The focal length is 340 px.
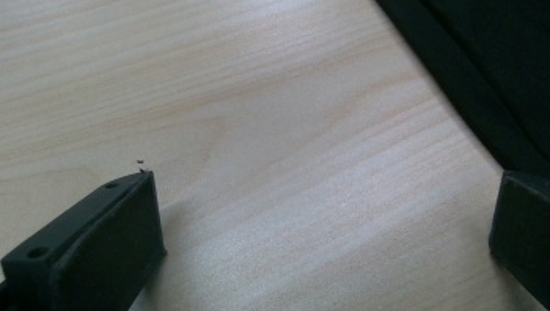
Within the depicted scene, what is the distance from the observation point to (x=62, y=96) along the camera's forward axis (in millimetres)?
129

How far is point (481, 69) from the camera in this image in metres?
0.131

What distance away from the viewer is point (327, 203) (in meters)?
0.107

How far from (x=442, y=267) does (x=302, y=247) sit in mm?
41

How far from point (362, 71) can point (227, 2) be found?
0.068 m

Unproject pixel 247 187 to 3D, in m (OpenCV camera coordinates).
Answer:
(-0.009, 0.010, 0.110)

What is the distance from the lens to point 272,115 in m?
0.123

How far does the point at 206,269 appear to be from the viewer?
0.322 feet

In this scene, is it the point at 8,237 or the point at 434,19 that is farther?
the point at 434,19

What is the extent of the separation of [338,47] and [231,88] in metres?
0.047

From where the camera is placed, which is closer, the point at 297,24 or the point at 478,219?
the point at 478,219

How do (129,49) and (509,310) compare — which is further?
(129,49)

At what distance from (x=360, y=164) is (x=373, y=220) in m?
0.020

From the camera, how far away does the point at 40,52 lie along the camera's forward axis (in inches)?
5.51

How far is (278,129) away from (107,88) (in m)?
0.067

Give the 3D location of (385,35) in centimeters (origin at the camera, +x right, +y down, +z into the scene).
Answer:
(4.7, -5.0, 14.2)

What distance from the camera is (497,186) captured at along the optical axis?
10.9cm

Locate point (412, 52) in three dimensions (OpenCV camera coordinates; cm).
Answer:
(5.6, -4.2, 13.7)

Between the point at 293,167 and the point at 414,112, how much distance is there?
0.164ft

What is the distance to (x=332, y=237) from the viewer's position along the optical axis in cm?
10.2

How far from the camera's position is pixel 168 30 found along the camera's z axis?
0.475 ft
